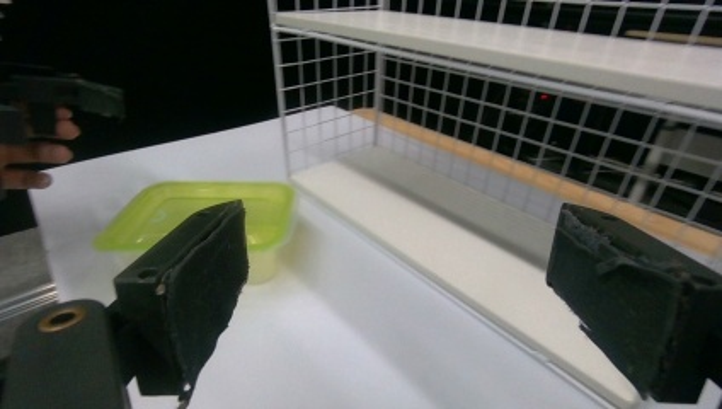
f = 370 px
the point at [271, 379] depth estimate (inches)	9.9
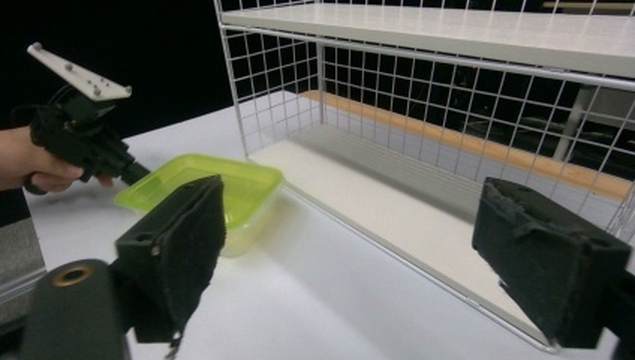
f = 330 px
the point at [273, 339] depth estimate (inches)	9.9
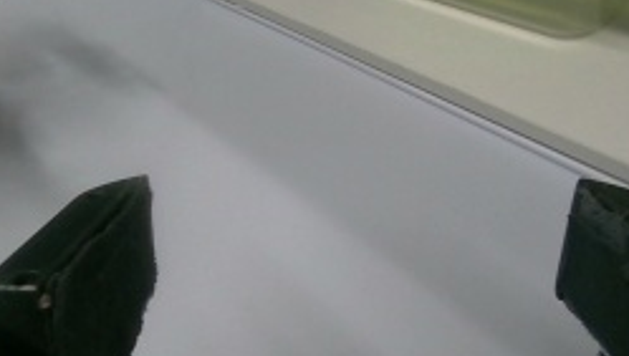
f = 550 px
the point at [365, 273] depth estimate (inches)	8.5
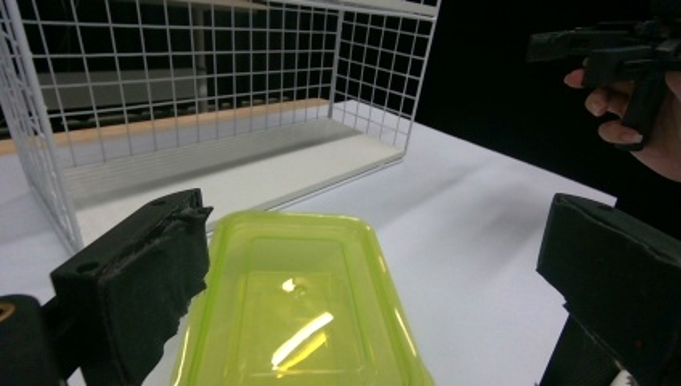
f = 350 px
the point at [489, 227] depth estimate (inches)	14.9
